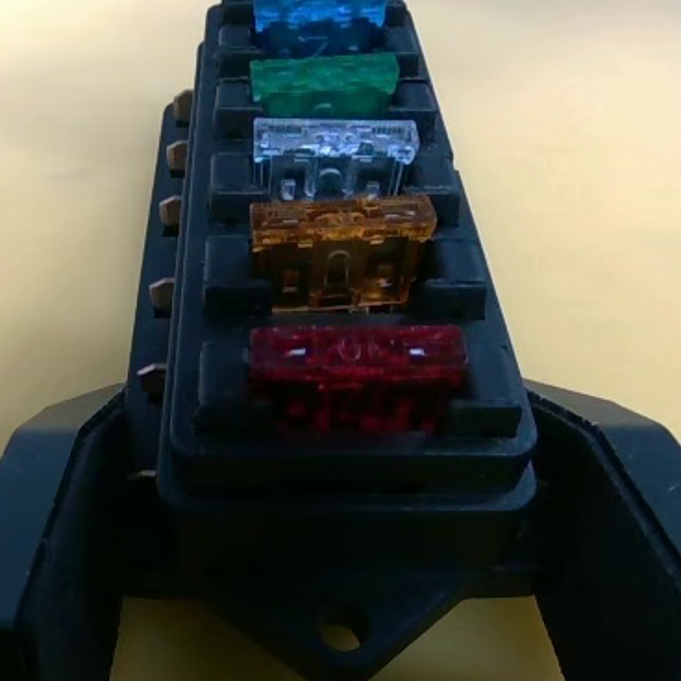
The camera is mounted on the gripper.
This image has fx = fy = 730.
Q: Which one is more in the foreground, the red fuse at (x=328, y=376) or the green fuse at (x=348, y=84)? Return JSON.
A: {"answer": "red fuse"}
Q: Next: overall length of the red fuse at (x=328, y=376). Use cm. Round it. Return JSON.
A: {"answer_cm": 2}
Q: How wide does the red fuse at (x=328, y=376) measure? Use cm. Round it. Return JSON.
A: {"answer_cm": 1}
